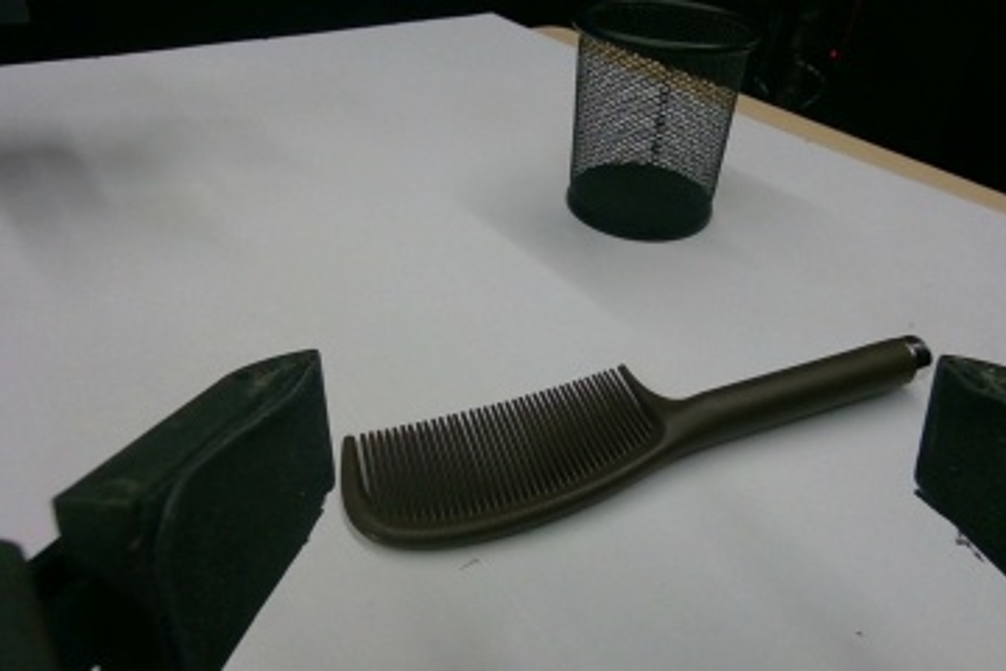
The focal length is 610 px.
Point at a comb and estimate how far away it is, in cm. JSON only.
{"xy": [596, 431], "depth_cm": 20.6}
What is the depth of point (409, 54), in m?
0.54
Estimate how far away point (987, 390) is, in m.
0.08
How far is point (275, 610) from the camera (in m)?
0.16
